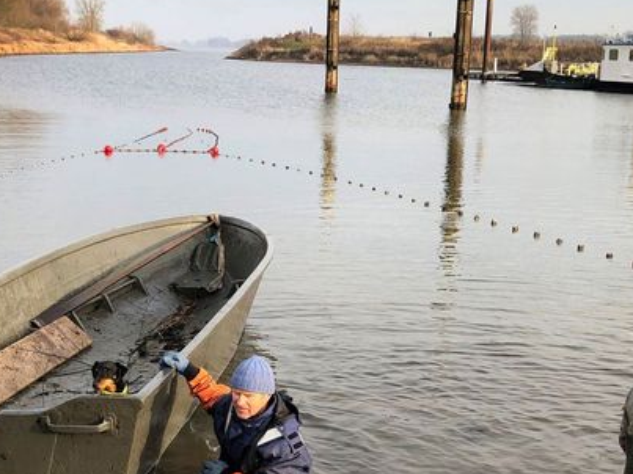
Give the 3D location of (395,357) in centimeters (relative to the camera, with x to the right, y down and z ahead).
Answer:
(87, 134, 958)

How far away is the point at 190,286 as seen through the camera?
1089cm

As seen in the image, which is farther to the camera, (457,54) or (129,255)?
(457,54)

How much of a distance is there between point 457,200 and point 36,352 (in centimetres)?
1306

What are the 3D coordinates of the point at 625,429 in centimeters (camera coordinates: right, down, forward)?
(199, 124, 553)

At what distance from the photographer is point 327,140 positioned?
30.8 m

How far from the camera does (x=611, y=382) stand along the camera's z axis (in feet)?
29.3

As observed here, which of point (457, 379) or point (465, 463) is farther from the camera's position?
point (457, 379)

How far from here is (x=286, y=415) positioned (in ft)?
19.6

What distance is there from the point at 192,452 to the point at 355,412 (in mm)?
1715

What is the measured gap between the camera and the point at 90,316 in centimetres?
951

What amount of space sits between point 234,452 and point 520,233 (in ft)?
36.7

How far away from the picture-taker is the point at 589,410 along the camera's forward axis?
26.9ft

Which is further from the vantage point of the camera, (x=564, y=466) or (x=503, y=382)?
(x=503, y=382)

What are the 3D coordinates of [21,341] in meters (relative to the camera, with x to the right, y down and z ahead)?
(-2.81, 0.99, 8.13)

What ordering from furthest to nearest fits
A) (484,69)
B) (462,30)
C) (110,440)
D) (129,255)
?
(484,69) > (462,30) > (129,255) > (110,440)

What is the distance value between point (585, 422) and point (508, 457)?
112 cm

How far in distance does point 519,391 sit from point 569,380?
0.67m

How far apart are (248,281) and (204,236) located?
3418mm

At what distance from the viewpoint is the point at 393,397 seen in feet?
27.7

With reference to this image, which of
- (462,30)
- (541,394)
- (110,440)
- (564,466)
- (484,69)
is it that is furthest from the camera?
(484,69)

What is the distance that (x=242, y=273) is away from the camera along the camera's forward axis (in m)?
11.3

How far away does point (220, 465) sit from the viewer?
6164 mm
